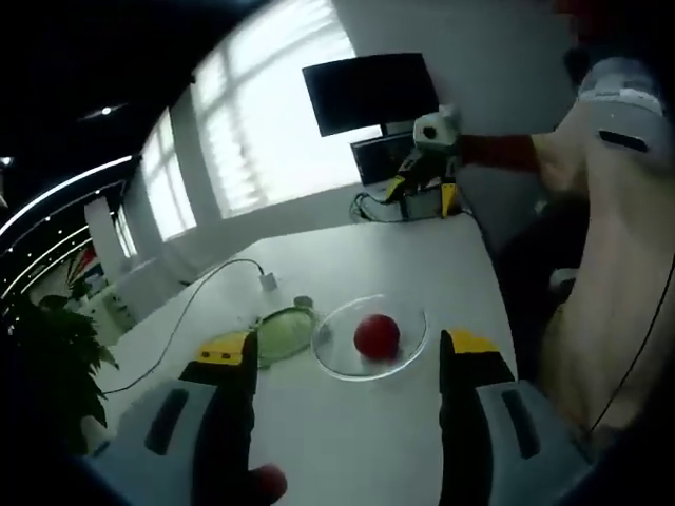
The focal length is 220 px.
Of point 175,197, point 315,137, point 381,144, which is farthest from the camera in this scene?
point 175,197

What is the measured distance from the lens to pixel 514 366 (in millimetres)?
197

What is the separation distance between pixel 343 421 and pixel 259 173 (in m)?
1.81

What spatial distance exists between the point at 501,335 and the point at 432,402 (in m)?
0.15

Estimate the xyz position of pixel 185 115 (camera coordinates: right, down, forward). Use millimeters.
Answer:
(-1839, -1447, 1756)

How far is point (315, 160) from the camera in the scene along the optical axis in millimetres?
1474

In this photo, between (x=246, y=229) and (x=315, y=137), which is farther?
(x=246, y=229)

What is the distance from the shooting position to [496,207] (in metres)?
1.05

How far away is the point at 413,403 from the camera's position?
216 mm

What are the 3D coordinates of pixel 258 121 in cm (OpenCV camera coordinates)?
(-69.3, -96.1, 151.2)

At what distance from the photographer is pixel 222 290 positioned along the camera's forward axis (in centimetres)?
72.7

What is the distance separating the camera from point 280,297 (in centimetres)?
57.8

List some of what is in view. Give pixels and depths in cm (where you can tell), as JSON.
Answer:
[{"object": "white cable", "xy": [191, 299]}, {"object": "clear glass bowl", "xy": [406, 314]}, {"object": "round green lid", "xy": [280, 332], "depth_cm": 42.7}, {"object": "red tomato", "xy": [377, 335], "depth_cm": 29.1}, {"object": "monitor", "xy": [369, 90], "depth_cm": 85.2}]

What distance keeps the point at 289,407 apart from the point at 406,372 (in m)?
0.18

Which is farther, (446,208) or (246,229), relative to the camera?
(246,229)

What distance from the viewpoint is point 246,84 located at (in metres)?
1.41

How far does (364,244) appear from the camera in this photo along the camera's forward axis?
2.565ft

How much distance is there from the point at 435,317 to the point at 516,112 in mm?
1225
